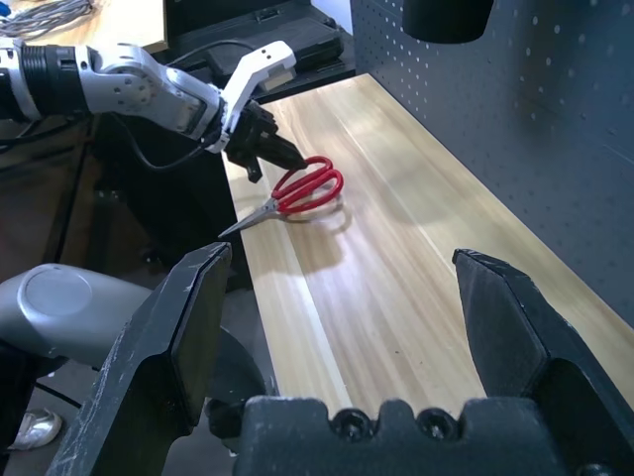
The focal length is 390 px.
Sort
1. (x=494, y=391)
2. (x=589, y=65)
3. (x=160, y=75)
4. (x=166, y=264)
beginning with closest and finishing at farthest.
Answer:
(x=494, y=391)
(x=589, y=65)
(x=160, y=75)
(x=166, y=264)

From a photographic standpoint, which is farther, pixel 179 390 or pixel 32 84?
pixel 32 84

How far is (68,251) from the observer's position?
1452 mm

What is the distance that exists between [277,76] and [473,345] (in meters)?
0.359

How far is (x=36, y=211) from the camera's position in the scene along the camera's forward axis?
1.603 metres

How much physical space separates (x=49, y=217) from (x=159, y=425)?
5.883ft

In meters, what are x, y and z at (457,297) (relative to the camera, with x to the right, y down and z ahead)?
(0.137, 0.054, 0.362)

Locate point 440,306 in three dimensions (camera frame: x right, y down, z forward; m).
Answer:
(0.120, 0.062, 0.358)

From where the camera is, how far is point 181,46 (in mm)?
1295

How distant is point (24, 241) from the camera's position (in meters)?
1.469

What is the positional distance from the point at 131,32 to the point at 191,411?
80.9 centimetres

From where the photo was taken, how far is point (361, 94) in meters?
0.657

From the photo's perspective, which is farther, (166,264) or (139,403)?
(166,264)

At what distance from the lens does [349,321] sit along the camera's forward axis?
0.363 meters

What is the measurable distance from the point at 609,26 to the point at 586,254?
0.584 ft

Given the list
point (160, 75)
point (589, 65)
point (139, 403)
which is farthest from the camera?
point (160, 75)

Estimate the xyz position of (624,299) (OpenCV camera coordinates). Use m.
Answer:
(0.253, 0.049, 0.311)

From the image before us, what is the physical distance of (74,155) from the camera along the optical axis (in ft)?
6.229

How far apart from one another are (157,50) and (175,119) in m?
0.355

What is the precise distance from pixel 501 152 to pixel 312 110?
0.330 m

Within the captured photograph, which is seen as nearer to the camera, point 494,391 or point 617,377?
point 494,391

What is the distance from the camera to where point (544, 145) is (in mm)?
344

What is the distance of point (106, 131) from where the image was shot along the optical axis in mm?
869
